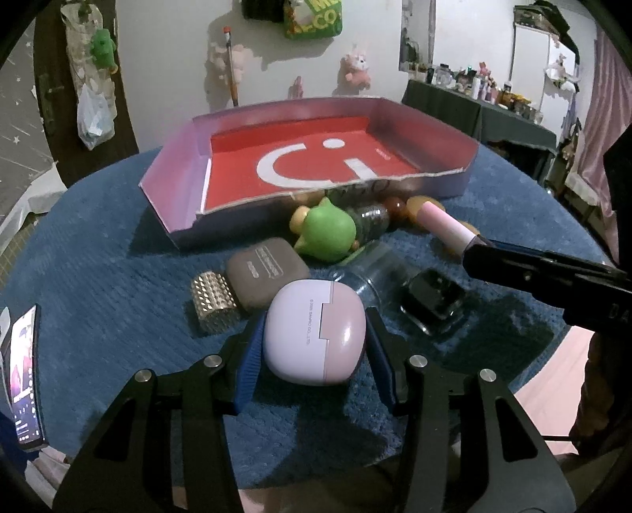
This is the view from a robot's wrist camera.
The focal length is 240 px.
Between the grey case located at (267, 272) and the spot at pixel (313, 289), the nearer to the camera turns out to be the spot at pixel (313, 289).
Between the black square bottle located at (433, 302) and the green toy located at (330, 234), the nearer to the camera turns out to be the black square bottle.
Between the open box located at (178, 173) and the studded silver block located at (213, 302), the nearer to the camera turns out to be the studded silver block.
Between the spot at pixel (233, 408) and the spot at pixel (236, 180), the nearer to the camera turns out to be the spot at pixel (233, 408).
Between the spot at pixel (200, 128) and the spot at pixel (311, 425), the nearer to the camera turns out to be the spot at pixel (311, 425).
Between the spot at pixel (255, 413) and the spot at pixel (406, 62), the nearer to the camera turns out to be the spot at pixel (255, 413).
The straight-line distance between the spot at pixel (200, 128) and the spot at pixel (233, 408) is 36cm.
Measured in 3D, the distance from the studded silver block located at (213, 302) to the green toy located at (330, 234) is 9cm.
